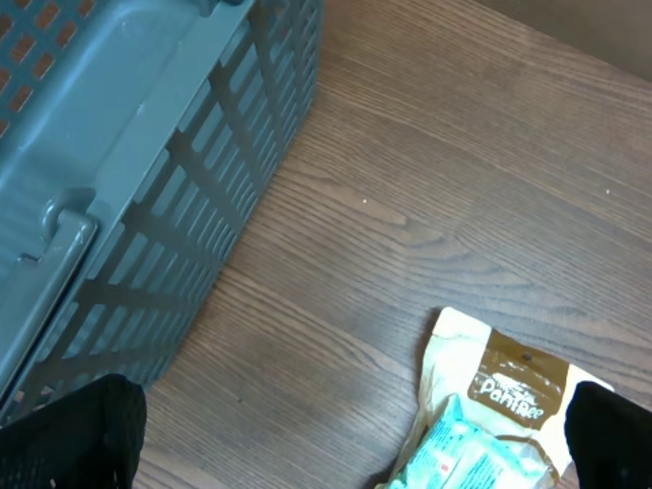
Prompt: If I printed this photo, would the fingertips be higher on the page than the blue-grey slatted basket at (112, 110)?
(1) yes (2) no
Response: 2

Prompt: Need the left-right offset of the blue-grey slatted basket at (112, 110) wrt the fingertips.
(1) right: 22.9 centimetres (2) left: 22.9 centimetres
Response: 2

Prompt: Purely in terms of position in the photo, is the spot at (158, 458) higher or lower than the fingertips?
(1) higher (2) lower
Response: 2

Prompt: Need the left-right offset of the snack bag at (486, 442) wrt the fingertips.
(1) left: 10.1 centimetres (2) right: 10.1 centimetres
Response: 2

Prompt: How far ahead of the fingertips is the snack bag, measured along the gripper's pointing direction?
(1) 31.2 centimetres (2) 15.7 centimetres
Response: 2

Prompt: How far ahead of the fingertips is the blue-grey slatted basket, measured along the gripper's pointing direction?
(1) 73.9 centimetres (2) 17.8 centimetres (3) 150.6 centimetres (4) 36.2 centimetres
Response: 4

